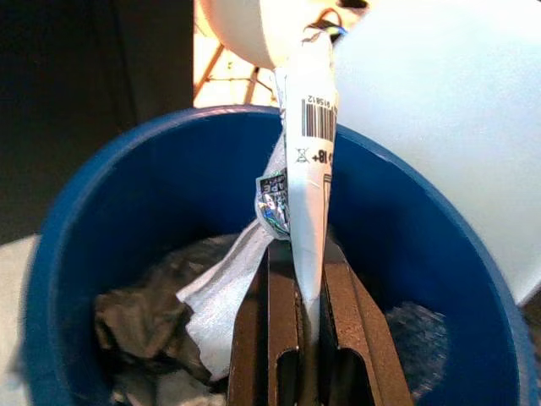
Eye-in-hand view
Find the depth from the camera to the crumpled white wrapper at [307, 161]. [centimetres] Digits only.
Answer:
8.0
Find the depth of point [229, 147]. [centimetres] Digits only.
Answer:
29.1
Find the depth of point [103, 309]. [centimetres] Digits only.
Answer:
21.8
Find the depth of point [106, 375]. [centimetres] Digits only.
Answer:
21.8
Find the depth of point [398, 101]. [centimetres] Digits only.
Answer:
37.7
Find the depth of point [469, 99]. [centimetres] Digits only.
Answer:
33.7
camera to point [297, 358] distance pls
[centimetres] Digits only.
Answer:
6.5
